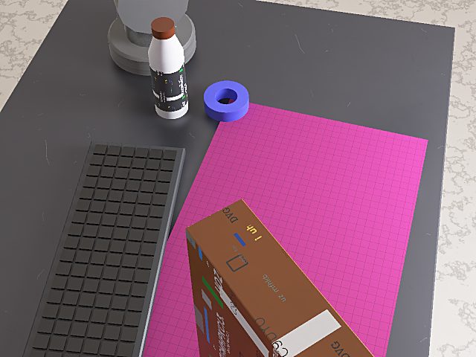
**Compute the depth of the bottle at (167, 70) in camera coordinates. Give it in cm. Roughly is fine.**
99

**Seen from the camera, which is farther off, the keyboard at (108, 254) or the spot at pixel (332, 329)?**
keyboard at (108, 254)

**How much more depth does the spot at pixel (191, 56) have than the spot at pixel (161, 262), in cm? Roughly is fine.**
24

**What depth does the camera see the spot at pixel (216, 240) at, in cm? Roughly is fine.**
59

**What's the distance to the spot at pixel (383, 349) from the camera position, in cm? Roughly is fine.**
83

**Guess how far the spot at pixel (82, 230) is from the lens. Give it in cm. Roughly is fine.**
92

